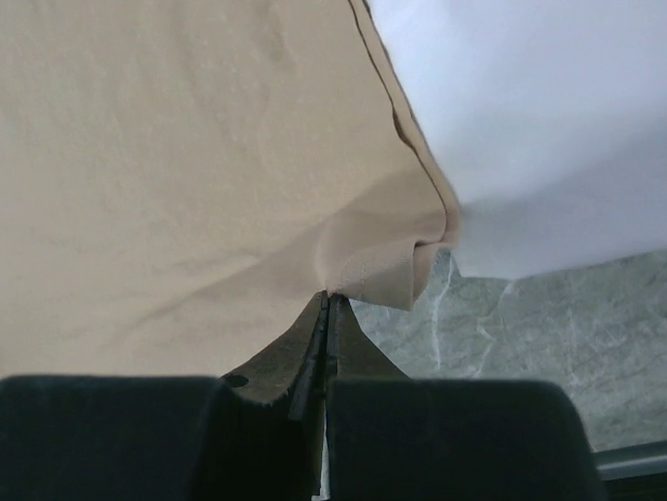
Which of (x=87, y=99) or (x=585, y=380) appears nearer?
(x=585, y=380)

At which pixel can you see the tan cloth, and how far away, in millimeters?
(186, 178), 253 millimeters

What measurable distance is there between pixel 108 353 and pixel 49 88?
19.3 centimetres

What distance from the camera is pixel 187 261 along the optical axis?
0.898 feet

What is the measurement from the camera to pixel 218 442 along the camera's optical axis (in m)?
0.035

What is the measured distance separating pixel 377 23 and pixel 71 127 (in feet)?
0.690

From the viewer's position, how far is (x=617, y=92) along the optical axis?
5.16 inches

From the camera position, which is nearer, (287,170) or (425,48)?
(425,48)

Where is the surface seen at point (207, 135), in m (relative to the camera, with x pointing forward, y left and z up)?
(0.239, 0.071, 0.064)

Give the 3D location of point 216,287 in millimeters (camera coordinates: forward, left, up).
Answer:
(274, 74, -24)

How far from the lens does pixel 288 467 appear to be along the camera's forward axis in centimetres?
6.1

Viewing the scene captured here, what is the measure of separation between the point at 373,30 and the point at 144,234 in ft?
0.617

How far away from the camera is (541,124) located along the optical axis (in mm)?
142

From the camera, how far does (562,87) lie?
137 mm

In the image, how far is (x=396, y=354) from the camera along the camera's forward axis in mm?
247

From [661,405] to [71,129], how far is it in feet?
1.208

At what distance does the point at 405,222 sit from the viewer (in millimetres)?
207

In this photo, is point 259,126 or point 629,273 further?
point 259,126
